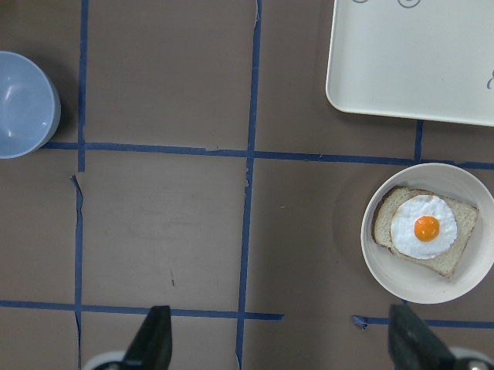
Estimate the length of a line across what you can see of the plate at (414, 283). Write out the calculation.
Physical size ≈ 20.0 cm
Opposite edges: (427, 163), (427, 303)
Apparent size = 303 - 163 = 140 px
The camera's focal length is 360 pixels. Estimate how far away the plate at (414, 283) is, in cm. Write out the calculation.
Distance = focal length × physical size / apparent size = 360 × 20.0 / 140 = 51.4 cm
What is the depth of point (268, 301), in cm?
53.0
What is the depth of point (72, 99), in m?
0.505
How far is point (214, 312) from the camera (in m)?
0.531
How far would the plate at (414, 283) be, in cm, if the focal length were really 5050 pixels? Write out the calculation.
Distance = focal length × physical size / apparent size = 5050 × 20.0 / 140 = 721.4 cm
